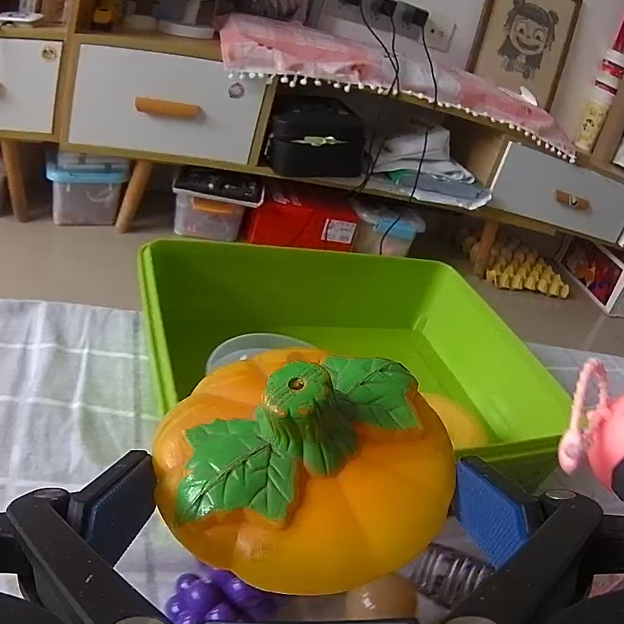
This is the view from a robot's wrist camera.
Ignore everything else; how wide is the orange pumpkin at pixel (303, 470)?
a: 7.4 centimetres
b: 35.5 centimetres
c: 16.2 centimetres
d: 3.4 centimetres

a: 7.4 centimetres

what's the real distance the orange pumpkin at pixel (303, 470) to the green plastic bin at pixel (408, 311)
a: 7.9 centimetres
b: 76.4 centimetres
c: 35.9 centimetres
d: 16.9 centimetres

c: 35.9 centimetres

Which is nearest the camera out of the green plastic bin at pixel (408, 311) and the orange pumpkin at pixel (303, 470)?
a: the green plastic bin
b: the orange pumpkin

b: the orange pumpkin

